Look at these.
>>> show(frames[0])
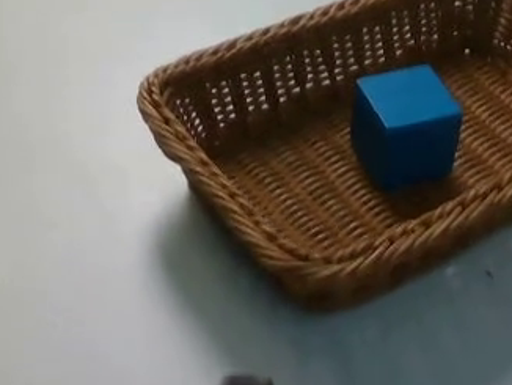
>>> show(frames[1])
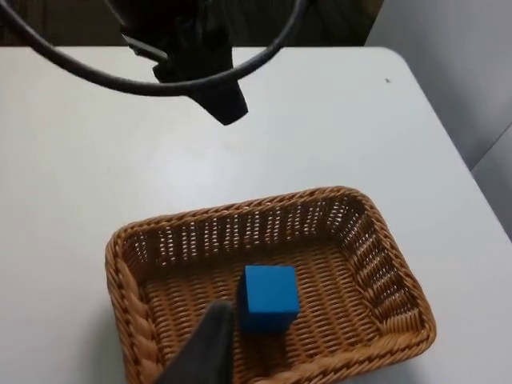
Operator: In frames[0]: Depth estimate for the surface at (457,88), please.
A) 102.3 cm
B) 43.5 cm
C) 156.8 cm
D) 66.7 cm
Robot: D) 66.7 cm
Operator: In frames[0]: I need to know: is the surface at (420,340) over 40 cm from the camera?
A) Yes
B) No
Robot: A) Yes
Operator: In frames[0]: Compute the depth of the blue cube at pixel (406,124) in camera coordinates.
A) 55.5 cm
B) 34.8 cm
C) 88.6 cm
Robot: A) 55.5 cm
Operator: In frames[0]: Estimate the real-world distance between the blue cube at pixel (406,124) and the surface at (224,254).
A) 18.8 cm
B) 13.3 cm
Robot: B) 13.3 cm
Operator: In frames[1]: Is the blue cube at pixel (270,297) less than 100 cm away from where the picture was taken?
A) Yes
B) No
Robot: A) Yes
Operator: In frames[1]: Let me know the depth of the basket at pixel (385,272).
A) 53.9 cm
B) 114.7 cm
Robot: A) 53.9 cm
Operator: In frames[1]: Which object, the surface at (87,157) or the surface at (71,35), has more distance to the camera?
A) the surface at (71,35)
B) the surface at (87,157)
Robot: A) the surface at (71,35)
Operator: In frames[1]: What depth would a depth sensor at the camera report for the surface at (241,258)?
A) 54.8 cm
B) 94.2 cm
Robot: A) 54.8 cm
